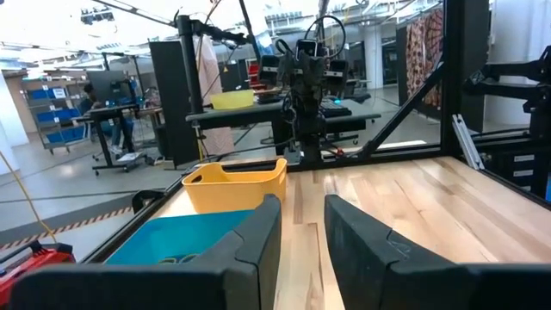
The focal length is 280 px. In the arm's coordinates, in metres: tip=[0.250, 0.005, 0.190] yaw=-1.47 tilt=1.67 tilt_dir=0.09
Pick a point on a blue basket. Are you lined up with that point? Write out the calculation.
Blue basket: pixel (178, 236)
Going straight down, the gripper lands: below the image
Gap right in the image ≈ -0.190 m
Gap up in the image ≈ 0.298 m
Image right, in the arm's axes = (cos(yaw), sin(yaw)) = (cos(-1.47), sin(-1.47)) = (0.101, -0.995)
Image up, in the arm's axes = (-sin(yaw), cos(yaw)) = (0.995, 0.101)
Move = gap right · image right + gap up · image up = -0.190 · (0.101, -0.995) + 0.298 · (0.995, 0.101) = (0.277, 0.219) m
Target = tip + move = (0.250, 0.005) + (0.277, 0.219) = (0.527, 0.224) m
Length of the move = √(0.277² + 0.219²) = 0.353 m
Lined up (within 0.02 m)? 0.353 ≥ 0.02, so no
